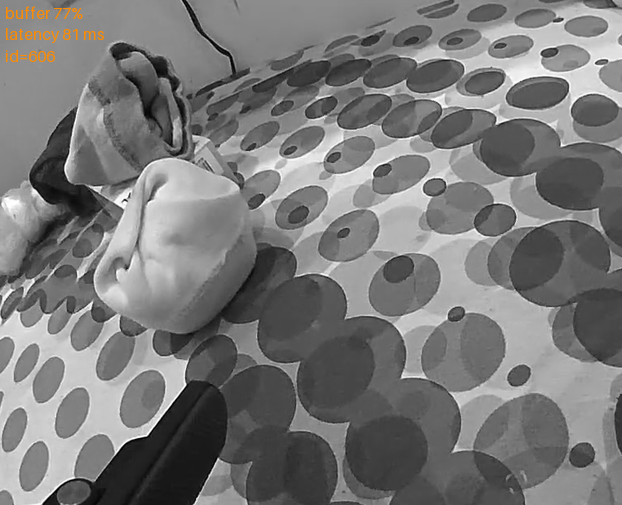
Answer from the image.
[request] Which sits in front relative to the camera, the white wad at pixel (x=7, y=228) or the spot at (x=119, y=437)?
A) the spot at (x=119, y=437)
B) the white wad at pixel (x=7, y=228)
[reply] A
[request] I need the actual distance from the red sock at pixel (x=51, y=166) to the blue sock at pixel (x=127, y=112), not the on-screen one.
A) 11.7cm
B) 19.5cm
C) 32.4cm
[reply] A
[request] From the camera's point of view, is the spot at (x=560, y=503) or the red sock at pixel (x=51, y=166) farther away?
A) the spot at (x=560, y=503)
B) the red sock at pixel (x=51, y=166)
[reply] B
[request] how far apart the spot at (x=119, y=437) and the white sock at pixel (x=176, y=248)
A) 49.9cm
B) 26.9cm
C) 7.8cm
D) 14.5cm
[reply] C
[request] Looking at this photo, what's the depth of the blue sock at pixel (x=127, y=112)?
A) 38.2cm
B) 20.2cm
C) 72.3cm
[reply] B
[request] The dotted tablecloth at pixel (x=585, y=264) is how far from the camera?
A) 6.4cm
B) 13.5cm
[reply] B
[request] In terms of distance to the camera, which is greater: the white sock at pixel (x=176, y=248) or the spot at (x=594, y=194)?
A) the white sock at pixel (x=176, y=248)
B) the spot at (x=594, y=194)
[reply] A
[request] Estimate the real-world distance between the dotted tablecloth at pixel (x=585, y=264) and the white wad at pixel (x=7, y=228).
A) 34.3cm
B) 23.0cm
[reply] A
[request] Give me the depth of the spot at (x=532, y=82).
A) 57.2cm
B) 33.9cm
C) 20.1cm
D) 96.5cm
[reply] C
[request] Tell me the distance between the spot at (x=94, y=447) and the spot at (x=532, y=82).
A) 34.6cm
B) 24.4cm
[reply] B
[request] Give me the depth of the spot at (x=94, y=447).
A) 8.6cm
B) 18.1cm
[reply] B
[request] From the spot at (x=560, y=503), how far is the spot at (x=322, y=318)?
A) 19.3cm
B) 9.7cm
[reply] B
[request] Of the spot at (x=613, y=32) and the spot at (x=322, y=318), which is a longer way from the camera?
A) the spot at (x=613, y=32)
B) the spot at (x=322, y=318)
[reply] A
